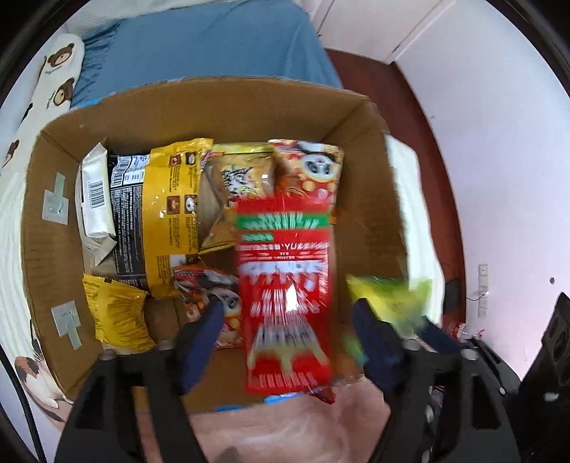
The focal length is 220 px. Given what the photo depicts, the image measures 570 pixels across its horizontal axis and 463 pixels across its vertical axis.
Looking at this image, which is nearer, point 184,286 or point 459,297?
point 184,286

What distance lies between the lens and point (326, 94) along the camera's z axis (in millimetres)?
159

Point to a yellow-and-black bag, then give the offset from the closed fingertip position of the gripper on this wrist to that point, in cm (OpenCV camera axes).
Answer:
(157, 221), offset (-11.5, -5.2, 3.7)

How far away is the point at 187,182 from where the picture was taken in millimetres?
177

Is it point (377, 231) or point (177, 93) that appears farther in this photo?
point (377, 231)

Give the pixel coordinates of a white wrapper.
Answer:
(94,192)

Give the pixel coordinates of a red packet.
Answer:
(285, 296)

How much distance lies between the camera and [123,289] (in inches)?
6.17

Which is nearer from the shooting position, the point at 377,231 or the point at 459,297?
the point at 377,231

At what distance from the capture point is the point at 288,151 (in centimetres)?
20.2

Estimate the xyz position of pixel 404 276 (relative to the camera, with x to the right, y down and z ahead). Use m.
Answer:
(0.107, 0.033, 0.179)

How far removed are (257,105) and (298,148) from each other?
0.205 ft

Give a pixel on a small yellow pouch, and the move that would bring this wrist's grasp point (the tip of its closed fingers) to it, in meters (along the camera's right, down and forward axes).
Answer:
(114,313), offset (-0.161, 0.034, 0.017)

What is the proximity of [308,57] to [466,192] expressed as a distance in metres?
1.47

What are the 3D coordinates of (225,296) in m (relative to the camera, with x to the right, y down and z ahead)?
(-0.056, 0.050, 0.187)

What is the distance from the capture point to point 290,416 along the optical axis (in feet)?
0.83

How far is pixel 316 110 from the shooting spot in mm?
181

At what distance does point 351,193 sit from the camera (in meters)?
0.23

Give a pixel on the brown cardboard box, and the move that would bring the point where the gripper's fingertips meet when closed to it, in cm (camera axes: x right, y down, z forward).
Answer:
(221, 107), offset (-5.6, -14.8, 2.4)

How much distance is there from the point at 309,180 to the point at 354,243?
0.09 meters

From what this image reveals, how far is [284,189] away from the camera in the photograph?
0.21 metres

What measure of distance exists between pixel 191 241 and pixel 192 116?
4.40 inches
